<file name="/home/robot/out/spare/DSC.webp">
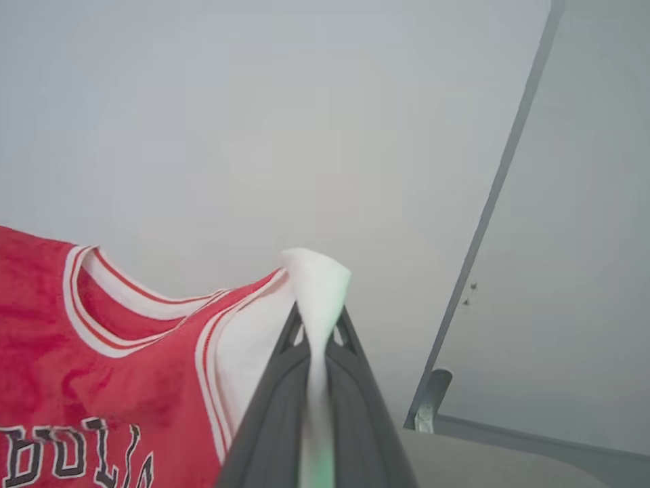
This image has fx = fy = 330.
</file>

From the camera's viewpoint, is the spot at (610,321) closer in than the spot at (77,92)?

No.

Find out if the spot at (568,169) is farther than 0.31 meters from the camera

Yes.

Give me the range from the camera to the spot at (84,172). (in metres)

0.471

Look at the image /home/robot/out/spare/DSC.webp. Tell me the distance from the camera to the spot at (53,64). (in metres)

0.394

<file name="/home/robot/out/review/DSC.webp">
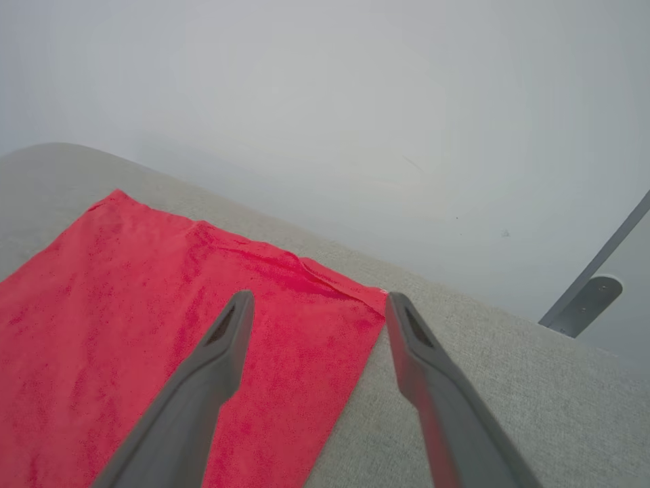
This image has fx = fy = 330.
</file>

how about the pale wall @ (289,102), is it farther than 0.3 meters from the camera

Yes.

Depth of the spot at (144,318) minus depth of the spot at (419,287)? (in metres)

-0.055

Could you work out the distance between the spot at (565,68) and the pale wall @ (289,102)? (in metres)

0.312

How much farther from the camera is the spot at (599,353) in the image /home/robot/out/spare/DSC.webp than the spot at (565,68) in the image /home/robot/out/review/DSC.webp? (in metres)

0.333

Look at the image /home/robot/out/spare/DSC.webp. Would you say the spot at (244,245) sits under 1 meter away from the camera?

Yes.

